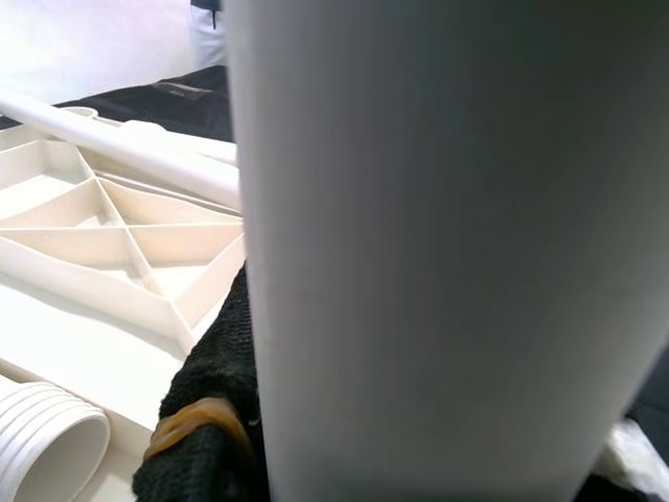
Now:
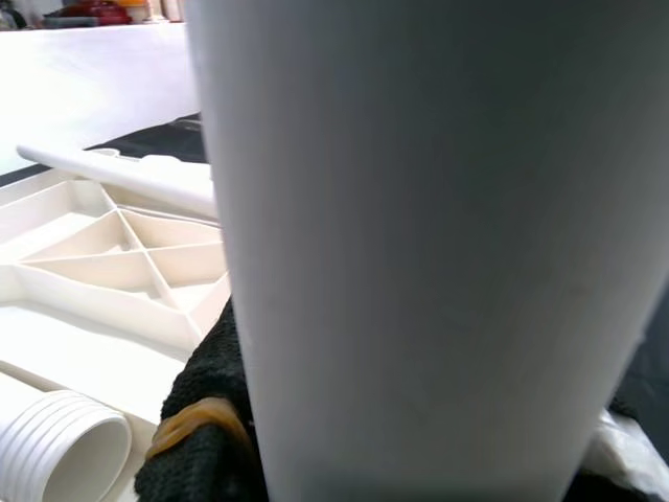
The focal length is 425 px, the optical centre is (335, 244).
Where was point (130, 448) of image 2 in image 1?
[107, 445]
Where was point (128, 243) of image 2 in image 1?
[106, 216]
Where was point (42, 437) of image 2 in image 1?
[16, 434]
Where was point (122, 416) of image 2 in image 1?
[103, 413]
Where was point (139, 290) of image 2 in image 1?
[117, 268]
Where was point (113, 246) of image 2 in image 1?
[89, 217]
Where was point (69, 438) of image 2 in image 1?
[47, 437]
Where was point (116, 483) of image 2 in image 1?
[90, 483]
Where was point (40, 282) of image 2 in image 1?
[8, 253]
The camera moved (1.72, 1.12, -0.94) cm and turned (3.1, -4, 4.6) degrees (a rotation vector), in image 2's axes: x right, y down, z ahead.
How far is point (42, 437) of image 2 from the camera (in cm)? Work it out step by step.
Match in image 1: (16, 434)
Lens distortion: small
Without the rotation = (16, 434) rotated by (-3.1, 4, -4.6) degrees = (69, 476)
Disparity in y = 476 - 437 = 39 px
Pixels from centre = 476 - 244 = 232 px
Depth = (focal length · move down - pixels from centre · move ahead) / disparity = (425 · 1.12 - 232 · (-0.94)) / 39 = (476 - (-218.08)) / 39 = 694.08 / 39 = 17.8 cm
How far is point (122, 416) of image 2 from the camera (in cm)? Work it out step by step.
Match in image 1: (103, 413)
Lens distortion: small
Without the rotation = (103, 413) rotated by (-3.1, 4, -4.6) degrees = (150, 451)
Disparity in y = 451 - 416 = 35 px
Pixels from centre = 451 - 244 = 207 px
Depth = (focal length · move down - pixels from centre · move ahead) / disparity = (425 · 1.12 - 207 · (-0.94)) / 35 = (476 - (-194.58)) / 35 = 670.58 / 35 = 19.2 cm
